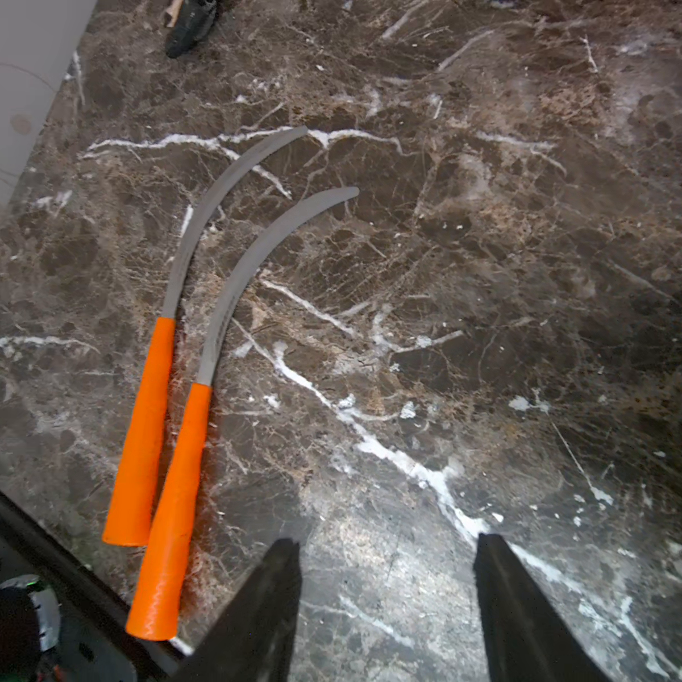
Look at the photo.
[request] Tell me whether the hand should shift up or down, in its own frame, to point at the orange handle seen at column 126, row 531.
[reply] Down
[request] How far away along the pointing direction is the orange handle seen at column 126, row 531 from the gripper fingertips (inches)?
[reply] Approximately 4.1 inches
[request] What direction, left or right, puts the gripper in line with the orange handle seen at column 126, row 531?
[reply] Left
